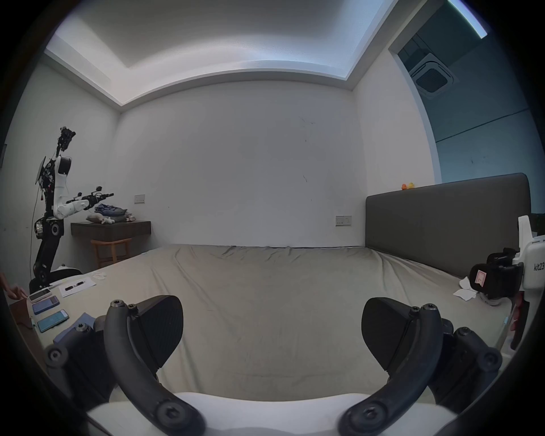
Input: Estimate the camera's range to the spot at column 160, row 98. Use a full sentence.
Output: The depth of the spot at column 160, row 98 is 137.4 cm.
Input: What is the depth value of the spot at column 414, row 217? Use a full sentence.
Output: The z-distance from the camera to the spot at column 414, row 217 is 82.1 cm.
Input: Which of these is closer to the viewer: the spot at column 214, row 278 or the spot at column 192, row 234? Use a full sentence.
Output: Measured from the camera, the closer of the spot at column 214, row 278 and the spot at column 192, row 234 is the spot at column 214, row 278.
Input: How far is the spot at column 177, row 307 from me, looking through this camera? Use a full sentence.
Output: The spot at column 177, row 307 lies at roughly 7.7 cm from the camera.
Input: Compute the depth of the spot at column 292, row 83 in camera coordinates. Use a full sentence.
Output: The depth of the spot at column 292, row 83 is 143.5 cm.
